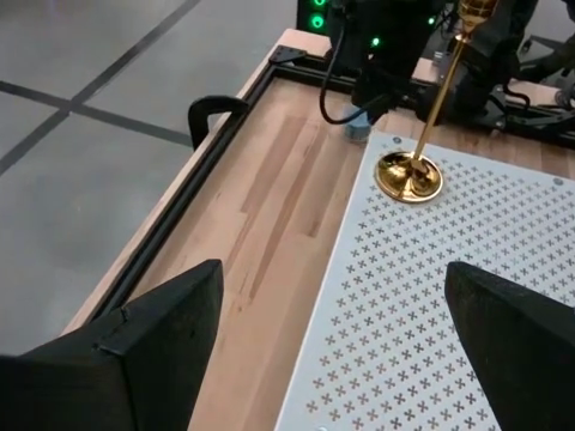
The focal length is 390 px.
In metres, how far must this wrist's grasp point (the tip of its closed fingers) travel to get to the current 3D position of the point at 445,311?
0.23

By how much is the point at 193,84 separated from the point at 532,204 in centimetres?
209.5

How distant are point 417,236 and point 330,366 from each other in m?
0.14

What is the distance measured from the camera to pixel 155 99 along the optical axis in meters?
2.09

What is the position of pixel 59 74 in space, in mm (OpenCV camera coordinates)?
(-1273, -788, 2218)

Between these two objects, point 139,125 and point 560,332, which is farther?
point 139,125

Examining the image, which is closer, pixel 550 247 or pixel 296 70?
pixel 550 247

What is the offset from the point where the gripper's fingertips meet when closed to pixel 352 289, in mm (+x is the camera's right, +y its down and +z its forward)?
(38, 40, 203)

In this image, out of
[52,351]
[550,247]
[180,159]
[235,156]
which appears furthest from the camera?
[180,159]

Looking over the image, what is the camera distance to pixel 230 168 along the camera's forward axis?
60.4 cm

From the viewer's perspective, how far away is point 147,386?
6.4 cm

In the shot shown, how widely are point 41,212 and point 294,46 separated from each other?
1.33 m

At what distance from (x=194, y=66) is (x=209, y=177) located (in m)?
1.94

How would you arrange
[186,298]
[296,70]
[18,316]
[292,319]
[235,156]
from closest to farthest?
[186,298] < [292,319] < [235,156] < [296,70] < [18,316]

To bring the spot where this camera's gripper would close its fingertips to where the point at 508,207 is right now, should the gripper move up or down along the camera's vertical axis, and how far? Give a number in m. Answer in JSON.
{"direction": "up", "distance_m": 0.028}

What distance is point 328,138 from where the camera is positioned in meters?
0.65

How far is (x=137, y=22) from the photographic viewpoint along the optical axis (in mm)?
2610

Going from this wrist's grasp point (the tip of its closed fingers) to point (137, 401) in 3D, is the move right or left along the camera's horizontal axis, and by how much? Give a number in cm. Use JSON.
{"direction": "left", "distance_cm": 3.9}

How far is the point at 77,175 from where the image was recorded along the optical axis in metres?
1.74

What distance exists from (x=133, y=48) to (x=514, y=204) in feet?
8.39

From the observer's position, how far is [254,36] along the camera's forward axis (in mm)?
2528

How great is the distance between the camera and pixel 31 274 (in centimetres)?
142.7

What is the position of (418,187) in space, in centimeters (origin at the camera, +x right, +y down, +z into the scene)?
(12.6, -2.7, 36.7)

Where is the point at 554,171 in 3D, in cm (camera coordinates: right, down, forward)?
(44.1, -7.3, 61.8)

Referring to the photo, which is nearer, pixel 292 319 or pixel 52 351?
pixel 52 351

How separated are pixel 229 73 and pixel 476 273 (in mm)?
2352

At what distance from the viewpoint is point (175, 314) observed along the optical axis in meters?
0.08
